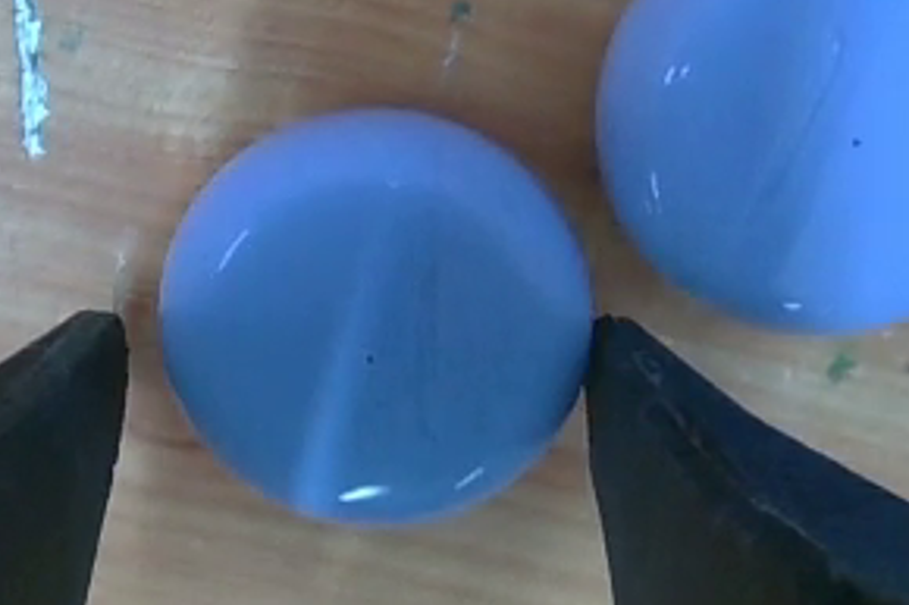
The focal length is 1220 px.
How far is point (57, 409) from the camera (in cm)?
12.2
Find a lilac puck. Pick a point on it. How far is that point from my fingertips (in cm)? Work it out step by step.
Where the fingertips would meet: pixel (351, 350), depth: about 14.9 cm
Lilac puck: pixel (374, 315), depth: about 13.1 cm
Ahead = object depth - fingertip depth = 13.1 - 14.9 = -1.8 cm
Right of the fingertips: about 0.3 cm
Down from the fingertips: about -0.6 cm
Distance = sqrt(ahead^2 + right^2 + down^2) = sqrt((-1.8)^2 + 0.3^2 + (-0.6)^2) = 1.9 cm
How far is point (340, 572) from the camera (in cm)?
16.4
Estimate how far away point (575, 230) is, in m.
0.15
